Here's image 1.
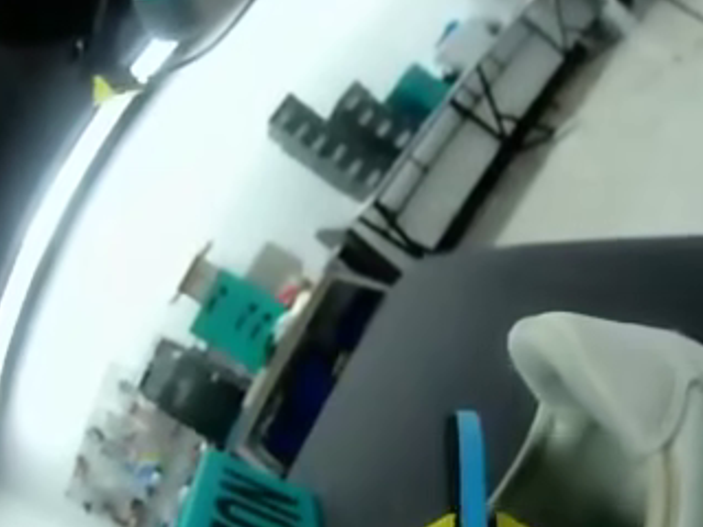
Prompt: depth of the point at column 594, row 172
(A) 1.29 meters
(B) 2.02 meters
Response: (B) 2.02 meters

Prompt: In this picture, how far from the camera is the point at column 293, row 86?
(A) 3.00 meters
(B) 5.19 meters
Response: (A) 3.00 meters

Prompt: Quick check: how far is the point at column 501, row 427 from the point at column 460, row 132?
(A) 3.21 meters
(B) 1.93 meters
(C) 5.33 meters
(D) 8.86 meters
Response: (A) 3.21 meters

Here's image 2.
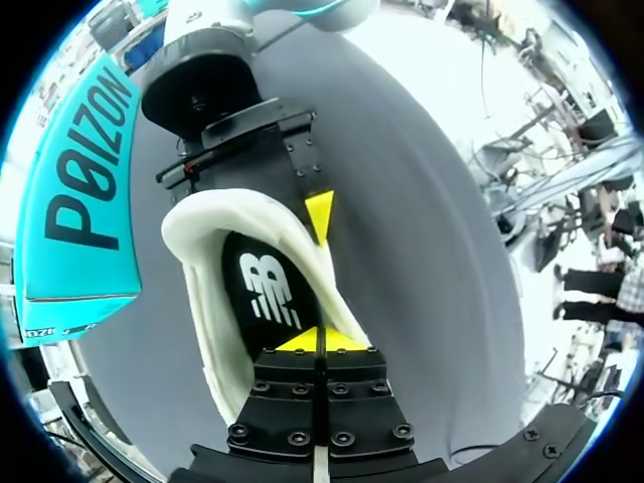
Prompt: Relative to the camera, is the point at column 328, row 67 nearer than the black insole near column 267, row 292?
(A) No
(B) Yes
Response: (A) No

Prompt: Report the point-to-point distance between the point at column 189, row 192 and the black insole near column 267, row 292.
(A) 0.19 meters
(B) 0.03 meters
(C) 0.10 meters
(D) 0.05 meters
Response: (C) 0.10 meters

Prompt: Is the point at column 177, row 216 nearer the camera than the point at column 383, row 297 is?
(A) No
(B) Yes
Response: (B) Yes

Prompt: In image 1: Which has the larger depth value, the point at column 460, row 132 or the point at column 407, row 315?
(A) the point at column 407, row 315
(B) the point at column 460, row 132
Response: (B) the point at column 460, row 132

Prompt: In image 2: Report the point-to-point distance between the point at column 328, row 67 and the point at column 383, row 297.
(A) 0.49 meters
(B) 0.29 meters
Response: (B) 0.29 meters

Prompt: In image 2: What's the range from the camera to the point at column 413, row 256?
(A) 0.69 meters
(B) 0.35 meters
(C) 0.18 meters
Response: (C) 0.18 meters

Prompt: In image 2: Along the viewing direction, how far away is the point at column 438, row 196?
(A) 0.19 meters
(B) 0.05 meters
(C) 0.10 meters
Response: (A) 0.19 meters

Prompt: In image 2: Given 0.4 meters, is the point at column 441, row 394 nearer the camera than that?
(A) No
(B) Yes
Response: (B) Yes

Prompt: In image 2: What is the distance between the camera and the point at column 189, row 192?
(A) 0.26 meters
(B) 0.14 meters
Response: (B) 0.14 meters

